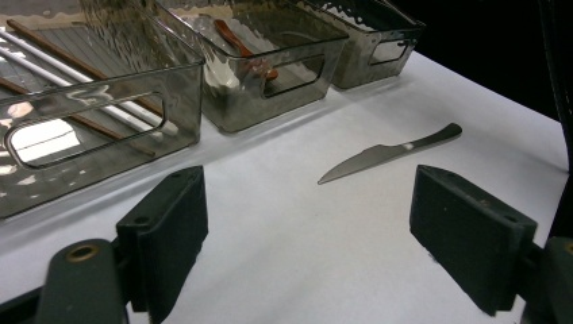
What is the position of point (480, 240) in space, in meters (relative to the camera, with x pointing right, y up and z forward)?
(0.048, -0.019, 0.072)

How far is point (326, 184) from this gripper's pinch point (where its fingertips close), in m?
0.141

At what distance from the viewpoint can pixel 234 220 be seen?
8.11 inches

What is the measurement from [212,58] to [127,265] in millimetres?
196

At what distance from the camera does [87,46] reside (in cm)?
31.9

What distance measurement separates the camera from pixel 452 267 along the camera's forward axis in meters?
0.082

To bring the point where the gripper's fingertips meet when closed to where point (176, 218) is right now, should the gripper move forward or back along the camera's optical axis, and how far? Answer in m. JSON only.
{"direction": "back", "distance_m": 0.039}

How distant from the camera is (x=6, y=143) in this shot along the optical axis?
5.74 inches

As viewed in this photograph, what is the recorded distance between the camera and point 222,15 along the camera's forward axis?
455 millimetres

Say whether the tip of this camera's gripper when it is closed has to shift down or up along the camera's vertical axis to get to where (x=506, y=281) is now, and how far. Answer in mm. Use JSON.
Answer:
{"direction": "down", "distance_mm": 20}

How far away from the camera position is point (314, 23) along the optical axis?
1.083 ft

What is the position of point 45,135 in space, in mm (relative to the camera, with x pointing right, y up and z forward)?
(-183, 20, 220)

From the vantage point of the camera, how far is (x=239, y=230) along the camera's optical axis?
201mm

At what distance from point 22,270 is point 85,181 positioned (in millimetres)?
59

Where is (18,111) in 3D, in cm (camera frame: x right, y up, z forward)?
(-13.0, 2.5, 14.1)

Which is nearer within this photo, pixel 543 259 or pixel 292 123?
pixel 543 259

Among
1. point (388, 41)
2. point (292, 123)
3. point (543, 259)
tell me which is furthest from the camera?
point (388, 41)

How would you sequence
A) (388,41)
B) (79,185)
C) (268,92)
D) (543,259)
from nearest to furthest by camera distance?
(543,259) → (79,185) → (268,92) → (388,41)

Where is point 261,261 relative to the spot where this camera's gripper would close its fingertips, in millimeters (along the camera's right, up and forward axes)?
(-26, -56, 75)

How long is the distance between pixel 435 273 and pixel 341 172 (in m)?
0.108

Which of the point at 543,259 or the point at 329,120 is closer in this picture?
the point at 543,259

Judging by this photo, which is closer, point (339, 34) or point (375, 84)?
point (339, 34)

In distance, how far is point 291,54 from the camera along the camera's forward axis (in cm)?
25.3

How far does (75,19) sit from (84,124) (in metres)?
0.198

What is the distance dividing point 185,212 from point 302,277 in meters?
0.128

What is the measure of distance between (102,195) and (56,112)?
0.065 metres

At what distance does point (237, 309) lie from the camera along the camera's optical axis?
164mm
